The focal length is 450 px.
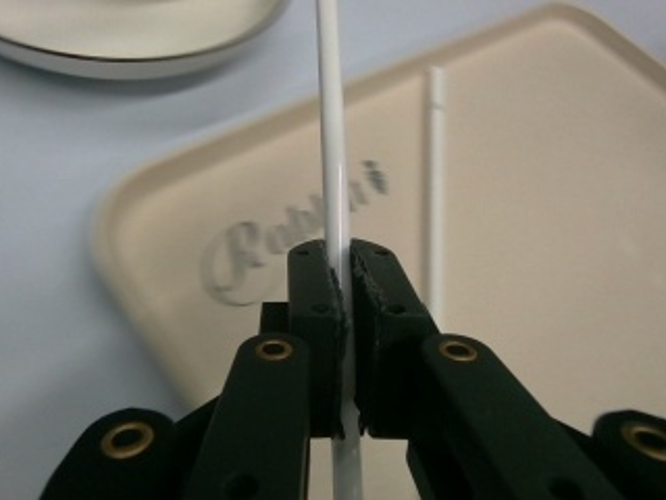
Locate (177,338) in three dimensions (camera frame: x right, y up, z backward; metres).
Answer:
(-0.055, -0.032, -0.157)

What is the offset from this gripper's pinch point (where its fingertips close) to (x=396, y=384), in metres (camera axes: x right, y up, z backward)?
(0.010, -0.015, 0.039)

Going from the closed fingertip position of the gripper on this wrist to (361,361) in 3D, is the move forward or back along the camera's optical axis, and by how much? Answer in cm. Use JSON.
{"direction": "back", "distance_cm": 3.1}

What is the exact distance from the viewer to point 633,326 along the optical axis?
220 mm

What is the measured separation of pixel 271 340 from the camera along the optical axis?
71mm

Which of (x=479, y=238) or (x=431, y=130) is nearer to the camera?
(x=479, y=238)

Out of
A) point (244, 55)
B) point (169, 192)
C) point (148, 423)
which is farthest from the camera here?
point (244, 55)

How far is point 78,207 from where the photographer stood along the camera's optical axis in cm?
17.2

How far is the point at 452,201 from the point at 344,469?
165 millimetres

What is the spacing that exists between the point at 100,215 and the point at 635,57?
1.221 ft

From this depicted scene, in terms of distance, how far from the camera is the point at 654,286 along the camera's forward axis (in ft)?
0.780

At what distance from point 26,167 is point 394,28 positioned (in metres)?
0.230

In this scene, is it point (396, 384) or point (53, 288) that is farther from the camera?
point (53, 288)

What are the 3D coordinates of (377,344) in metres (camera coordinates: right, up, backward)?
(0.007, -0.015, -0.074)

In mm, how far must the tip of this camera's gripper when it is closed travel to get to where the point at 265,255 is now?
75

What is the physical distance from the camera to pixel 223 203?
190mm

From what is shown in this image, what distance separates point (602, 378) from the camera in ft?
0.659

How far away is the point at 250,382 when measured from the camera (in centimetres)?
6.1

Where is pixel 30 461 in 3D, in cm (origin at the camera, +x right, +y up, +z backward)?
(-9.2, -6.4, -12.9)

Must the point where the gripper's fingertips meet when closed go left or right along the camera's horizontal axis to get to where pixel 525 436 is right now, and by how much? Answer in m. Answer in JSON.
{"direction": "right", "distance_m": 0.022}

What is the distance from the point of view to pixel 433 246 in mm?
210

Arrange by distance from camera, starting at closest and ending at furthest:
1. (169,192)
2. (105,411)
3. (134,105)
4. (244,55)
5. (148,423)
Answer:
1. (148,423)
2. (105,411)
3. (169,192)
4. (134,105)
5. (244,55)

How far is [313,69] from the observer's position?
0.252 metres

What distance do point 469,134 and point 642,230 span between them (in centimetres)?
10.6

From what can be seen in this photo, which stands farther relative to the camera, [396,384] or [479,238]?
[479,238]

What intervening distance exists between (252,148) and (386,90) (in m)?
0.091

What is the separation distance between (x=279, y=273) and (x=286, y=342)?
11.3 centimetres
